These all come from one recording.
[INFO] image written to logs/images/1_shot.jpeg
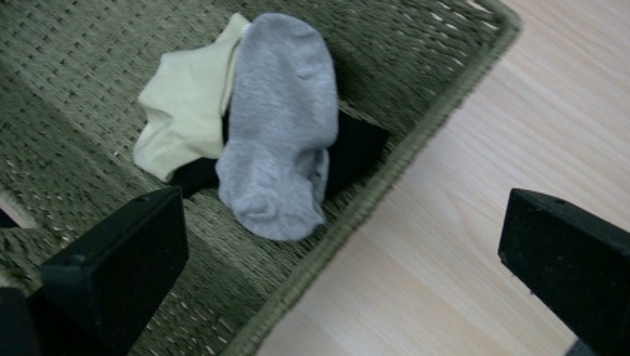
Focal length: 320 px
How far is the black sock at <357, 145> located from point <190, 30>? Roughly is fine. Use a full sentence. The real-world distance between the black sock at <357, 145> and point <190, 30> is approximately 185 mm.
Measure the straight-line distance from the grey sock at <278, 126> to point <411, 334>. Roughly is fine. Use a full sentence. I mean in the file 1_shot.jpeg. The straight-line distance between the grey sock at <278, 126> and point <411, 334> is 194 mm.
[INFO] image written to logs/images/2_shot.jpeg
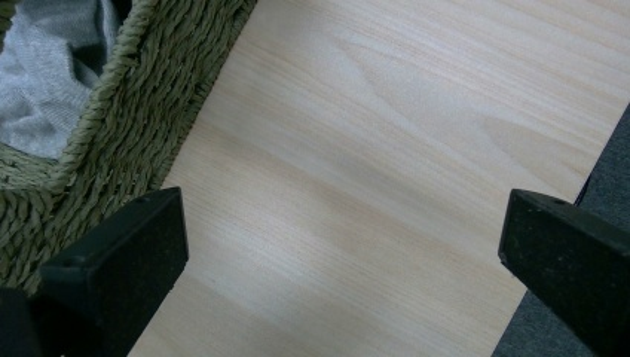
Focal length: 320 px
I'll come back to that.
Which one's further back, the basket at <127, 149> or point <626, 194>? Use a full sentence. Measured from the camera, the farther of the basket at <127, 149> and point <626, 194> is point <626, 194>.
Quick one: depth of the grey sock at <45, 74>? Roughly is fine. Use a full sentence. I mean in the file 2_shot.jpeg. The camera sees the grey sock at <45, 74> at a depth of 128 mm.
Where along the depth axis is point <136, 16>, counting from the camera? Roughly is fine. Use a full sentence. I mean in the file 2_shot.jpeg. Along the camera's viewing axis, point <136, 16> is 107 mm out.
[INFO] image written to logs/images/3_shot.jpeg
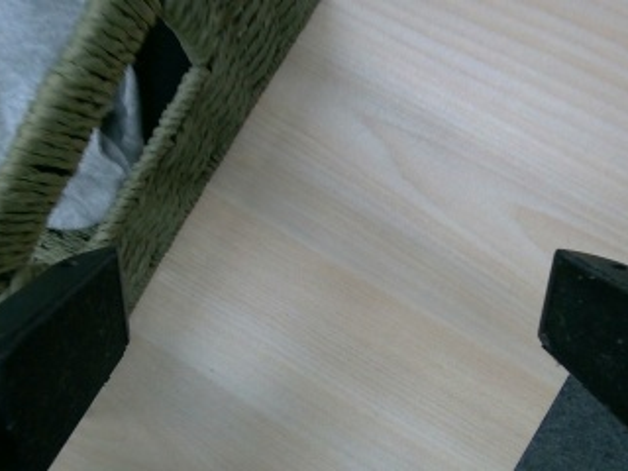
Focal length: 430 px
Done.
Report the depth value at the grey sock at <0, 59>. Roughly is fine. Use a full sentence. By my estimate, the grey sock at <0, 59> is 161 mm from the camera.
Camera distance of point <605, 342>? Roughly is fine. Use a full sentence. The camera is separated from point <605, 342> by 78 mm.
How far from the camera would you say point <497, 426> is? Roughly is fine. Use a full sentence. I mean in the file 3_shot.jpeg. From the lens, point <497, 426> is about 204 mm away.
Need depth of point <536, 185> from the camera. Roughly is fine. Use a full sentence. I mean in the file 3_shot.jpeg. Point <536, 185> lies at roughly 207 mm from the camera.
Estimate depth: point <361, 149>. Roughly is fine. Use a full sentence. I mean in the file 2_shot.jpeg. Measured from the camera, point <361, 149> is 171 mm away.
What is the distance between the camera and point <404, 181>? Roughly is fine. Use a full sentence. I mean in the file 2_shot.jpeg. Point <404, 181> sits 169 mm from the camera.
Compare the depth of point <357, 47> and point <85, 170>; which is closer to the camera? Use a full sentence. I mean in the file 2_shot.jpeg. Comparing how far point <357, 47> and point <85, 170> are from the camera, the nearer is point <85, 170>.
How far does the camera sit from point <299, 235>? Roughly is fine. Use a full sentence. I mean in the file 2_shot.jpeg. In camera coordinates, point <299, 235> has a depth of 174 mm.
